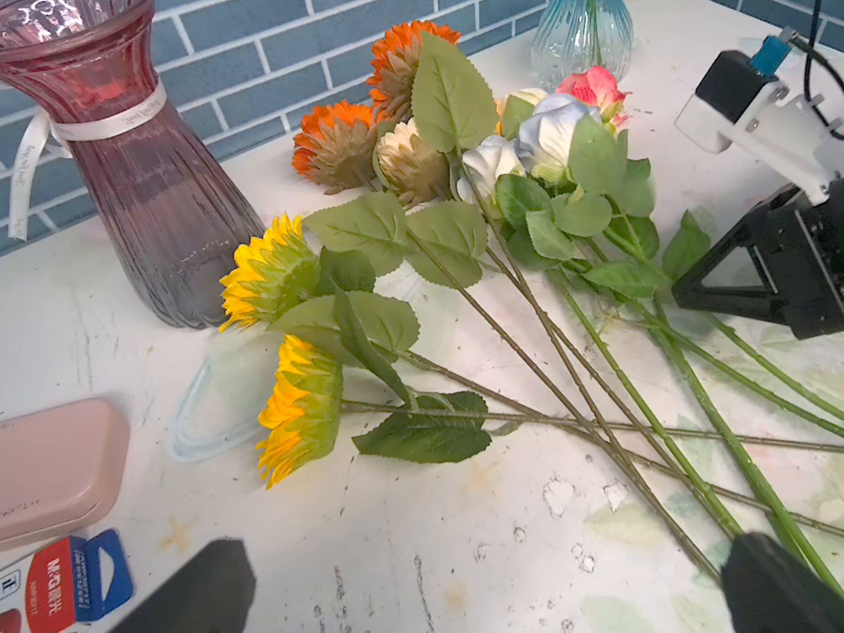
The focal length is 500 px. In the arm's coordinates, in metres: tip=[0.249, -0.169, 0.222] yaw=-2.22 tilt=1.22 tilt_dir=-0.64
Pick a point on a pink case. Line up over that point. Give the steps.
Pink case: at (4, 485)
Where the gripper would land: below the picture
Gap right in the picture ≈ -0.285 m
Gap up in the picture ≈ 0.083 m
Picture right, in the arm's axes = (cos(yaw), sin(yaw)) = (cos(-2.22), sin(-2.22)) = (-0.605, -0.797)
Picture up, in the arm's axes = (-sin(yaw), cos(yaw)) = (0.797, -0.605)
Move = gap right · picture right + gap up · picture up = -0.285 · (-0.605, -0.797) + 0.083 · (0.797, -0.605) = (0.239, 0.177) m
New position = tip + move = (0.249, -0.169) + (0.239, 0.177) = (0.488, 0.008) m
Length of the move = √(0.239² + 0.177²) = 0.297 m
Lined up before moving (within 0.02 m)? 0.297 ≥ 0.02, so no
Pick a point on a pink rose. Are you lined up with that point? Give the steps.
Pink rose: at (595, 85)
Where the gripper would land: below the picture
Gap right in the picture ≈ 0.100 m
Gap up in the picture ≈ 0.402 m
Picture right, in the arm's axes = (cos(yaw), sin(yaw)) = (cos(-2.22), sin(-2.22)) = (-0.605, -0.797)
Picture up, in the arm's axes = (-sin(yaw), cos(yaw)) = (0.797, -0.605)
Move = gap right · picture right + gap up · picture up = 0.100 · (-0.605, -0.797) + 0.402 · (0.797, -0.605) = (0.260, -0.323) m
New position = tip + move = (0.249, -0.169) + (0.260, -0.323) = (0.509, -0.492) m
Length of the move = √(0.260² + (-0.323)²) = 0.415 m
Lined up (within 0.02 m)? 0.415 ≥ 0.02, so no
